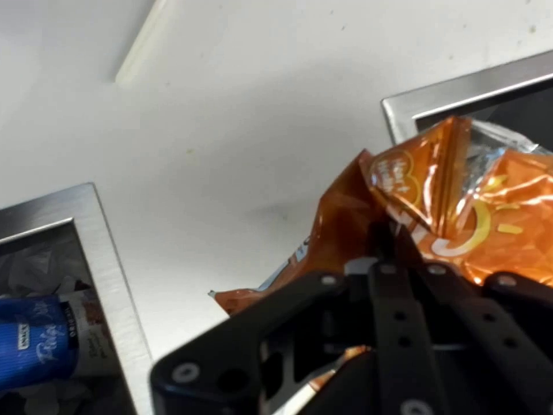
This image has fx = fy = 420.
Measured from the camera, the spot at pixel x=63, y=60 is 25.9 centimetres away.
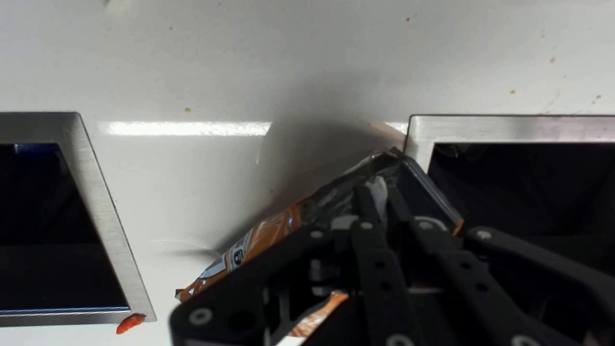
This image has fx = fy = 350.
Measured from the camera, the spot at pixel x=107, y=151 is 20.6 centimetres away.
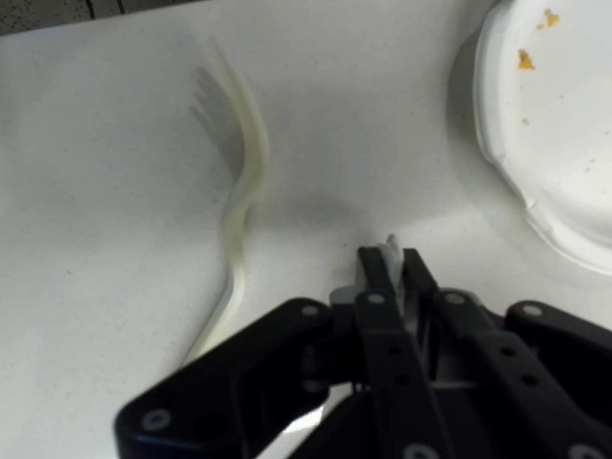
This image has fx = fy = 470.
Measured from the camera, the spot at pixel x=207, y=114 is 17.4 centimetres away.
